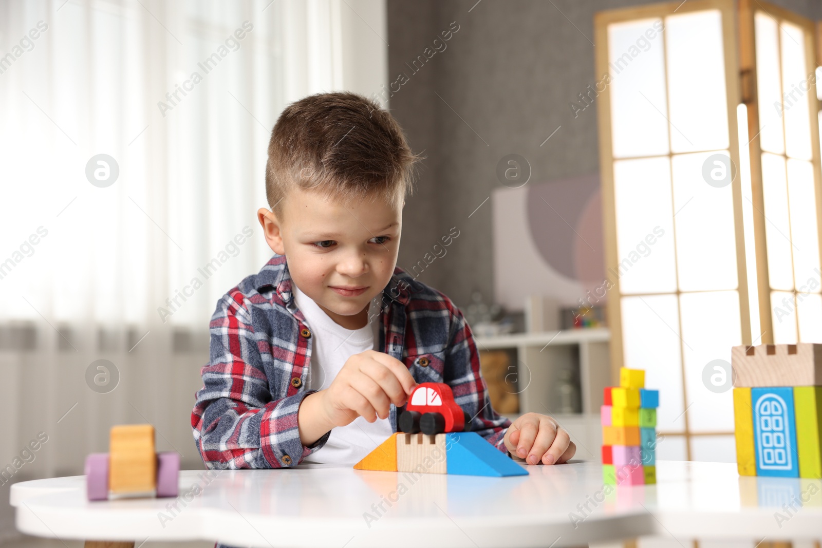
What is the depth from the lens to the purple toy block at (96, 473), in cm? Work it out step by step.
Edges: (97, 453), (95, 500)
Actual size across the line of sight ~ 3.6 cm
Apparent size = sqrt((97 - 95)**2 + (500 - 453)**2) = 47 px
Focal length ~ 740 px
Depth = focal length * actual size / apparent size = 740 * 3.6 / 47 = 56.7 cm
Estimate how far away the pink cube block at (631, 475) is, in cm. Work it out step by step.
Edges: (615, 475), (643, 475)
Actual size across the line of sight ~ 2.4 cm
Apparent size = 643 - 615 = 28 px
Depth = focal length * actual size / apparent size = 740 * 2.4 / 28 = 63.4 cm
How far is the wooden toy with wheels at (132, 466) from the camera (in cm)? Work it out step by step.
Edges: (85, 463), (179, 463)
Actual size across the line of sight ~ 7.5 cm
Apparent size = 179 - 85 = 94 px
Depth = focal length * actual size / apparent size = 740 * 7.5 / 94 = 59.0 cm
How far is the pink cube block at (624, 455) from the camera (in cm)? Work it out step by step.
Edges: (612, 455), (640, 455)
Actual size across the line of sight ~ 2.5 cm
Apparent size = 640 - 612 = 28 px
Depth = focal length * actual size / apparent size = 740 * 2.5 / 28 = 66.1 cm
